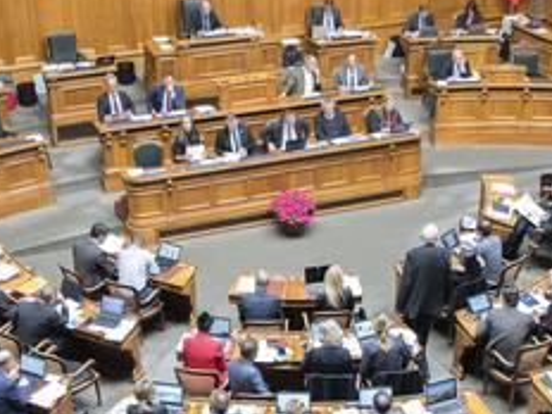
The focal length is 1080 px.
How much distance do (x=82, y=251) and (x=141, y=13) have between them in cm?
873

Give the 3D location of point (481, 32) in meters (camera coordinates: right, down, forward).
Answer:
(3.84, -3.25, 20.47)

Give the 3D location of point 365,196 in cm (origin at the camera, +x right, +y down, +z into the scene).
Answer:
(133, -15, 1621)

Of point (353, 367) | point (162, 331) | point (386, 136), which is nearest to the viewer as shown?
point (353, 367)

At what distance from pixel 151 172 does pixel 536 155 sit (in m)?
6.59

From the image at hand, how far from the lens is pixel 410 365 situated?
420 inches

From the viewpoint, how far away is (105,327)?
38.4 ft

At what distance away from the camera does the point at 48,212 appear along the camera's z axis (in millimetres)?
16029

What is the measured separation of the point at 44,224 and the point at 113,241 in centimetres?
290

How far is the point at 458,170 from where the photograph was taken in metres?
17.3

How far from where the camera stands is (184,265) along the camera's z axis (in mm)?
13183

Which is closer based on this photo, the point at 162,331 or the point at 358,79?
the point at 162,331

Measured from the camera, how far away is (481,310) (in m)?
11.7

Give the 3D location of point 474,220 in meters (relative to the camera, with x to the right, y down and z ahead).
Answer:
(2.57, 0.18, 14.03)

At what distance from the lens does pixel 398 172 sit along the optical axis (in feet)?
53.4

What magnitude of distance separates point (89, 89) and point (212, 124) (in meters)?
2.79

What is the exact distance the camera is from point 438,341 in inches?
503

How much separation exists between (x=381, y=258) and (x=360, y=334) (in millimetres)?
3461

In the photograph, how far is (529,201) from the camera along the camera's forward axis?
14526 millimetres

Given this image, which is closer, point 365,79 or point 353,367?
point 353,367

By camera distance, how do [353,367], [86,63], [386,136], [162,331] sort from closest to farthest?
[353,367]
[162,331]
[386,136]
[86,63]

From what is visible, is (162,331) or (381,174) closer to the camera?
(162,331)

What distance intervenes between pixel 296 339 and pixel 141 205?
4426mm
